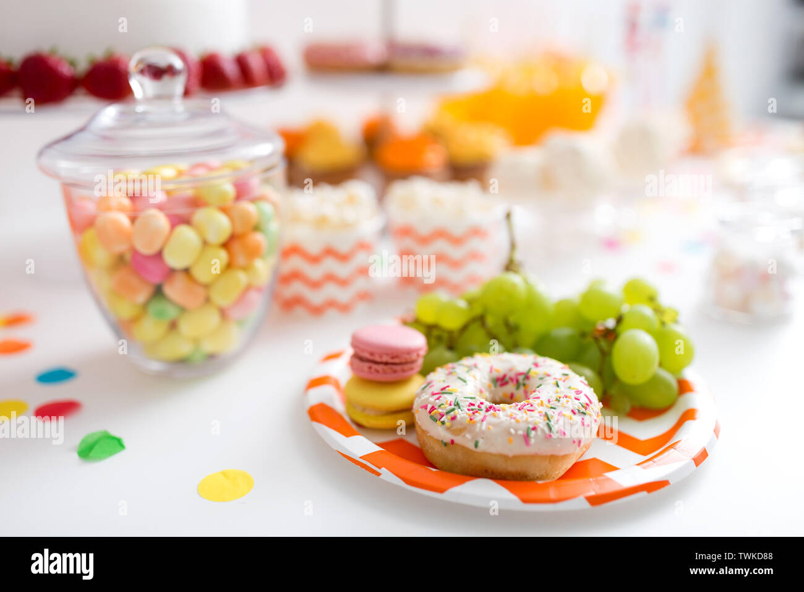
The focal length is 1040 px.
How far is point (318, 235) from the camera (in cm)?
63.6
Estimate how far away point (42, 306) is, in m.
0.673
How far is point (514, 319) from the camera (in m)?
0.554
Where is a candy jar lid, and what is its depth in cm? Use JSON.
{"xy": [158, 131], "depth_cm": 54.4}
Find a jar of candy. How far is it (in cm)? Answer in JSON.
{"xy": [173, 219], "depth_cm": 53.3}
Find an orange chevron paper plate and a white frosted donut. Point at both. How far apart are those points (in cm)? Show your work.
Orange chevron paper plate: at (584, 484), depth ≈ 45.1 cm
White frosted donut: at (505, 417), depth ≈ 45.9 cm
Difference across the image ≈ 4.4 cm
Depth difference = 45.9 − 45.1 = 0.8 cm
Total distance = √(difference across the image² + depth difference²) = √(4.4² + 0.8²) = 4.5 cm
